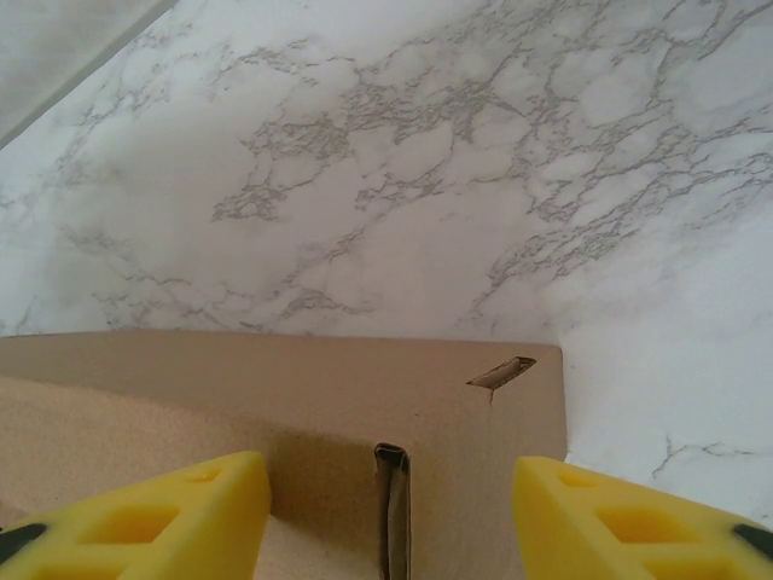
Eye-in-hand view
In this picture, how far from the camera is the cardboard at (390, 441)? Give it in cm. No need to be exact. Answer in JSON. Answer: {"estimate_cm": 8}
